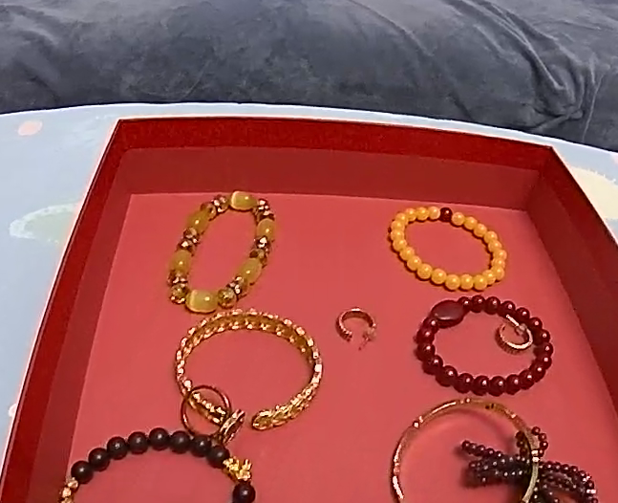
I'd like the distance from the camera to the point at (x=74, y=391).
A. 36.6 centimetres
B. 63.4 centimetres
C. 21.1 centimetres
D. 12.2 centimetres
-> C
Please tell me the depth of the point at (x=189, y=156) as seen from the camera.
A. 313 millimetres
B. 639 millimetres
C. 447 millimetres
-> A
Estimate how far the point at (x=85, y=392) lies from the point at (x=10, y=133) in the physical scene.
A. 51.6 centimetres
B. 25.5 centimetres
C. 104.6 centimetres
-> B
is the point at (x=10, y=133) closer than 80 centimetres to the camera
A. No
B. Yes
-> B
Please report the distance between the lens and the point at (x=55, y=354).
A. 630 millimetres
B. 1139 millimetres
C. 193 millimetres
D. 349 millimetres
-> C
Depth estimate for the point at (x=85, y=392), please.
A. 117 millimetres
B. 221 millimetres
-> B
